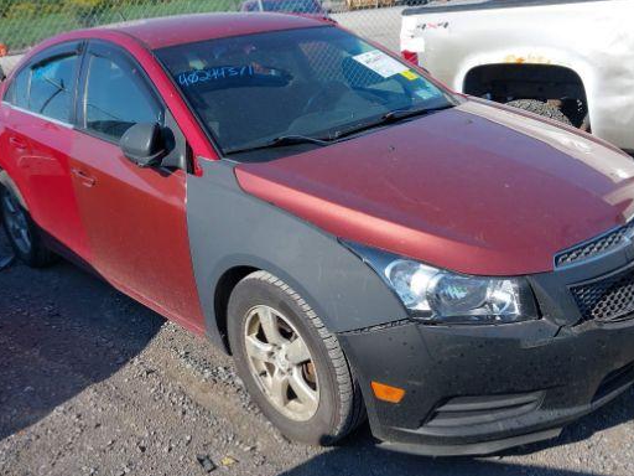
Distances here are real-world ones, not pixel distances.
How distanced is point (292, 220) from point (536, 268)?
0.93 metres

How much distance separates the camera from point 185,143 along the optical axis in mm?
3266

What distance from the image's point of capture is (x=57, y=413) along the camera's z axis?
361 centimetres

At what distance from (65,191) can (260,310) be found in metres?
1.86

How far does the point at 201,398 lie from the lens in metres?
3.54

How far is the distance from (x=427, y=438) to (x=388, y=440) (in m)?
0.18

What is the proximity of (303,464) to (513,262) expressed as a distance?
123 centimetres

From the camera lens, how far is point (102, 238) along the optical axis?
4035 mm

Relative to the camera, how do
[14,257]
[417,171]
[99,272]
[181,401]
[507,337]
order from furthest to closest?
1. [14,257]
2. [99,272]
3. [181,401]
4. [417,171]
5. [507,337]

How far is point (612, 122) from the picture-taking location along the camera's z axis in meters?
4.95

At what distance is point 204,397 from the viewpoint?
3543 millimetres

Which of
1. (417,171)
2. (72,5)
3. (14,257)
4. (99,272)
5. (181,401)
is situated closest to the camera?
(417,171)

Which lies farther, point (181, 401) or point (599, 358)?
point (181, 401)

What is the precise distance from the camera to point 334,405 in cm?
279

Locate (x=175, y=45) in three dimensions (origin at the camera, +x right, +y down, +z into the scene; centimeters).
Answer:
(-73, -99, 369)

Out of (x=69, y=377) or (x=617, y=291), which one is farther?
(x=69, y=377)

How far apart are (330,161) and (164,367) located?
5.08 feet

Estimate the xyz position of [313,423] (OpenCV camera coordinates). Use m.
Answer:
(-0.01, 0.75, 2.94)

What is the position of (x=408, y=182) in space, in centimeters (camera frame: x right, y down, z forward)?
(37, -22, 287)

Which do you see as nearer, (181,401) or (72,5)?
(181,401)

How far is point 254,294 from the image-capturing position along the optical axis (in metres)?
2.96

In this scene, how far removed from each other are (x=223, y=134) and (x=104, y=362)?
60.8 inches

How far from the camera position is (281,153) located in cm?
321
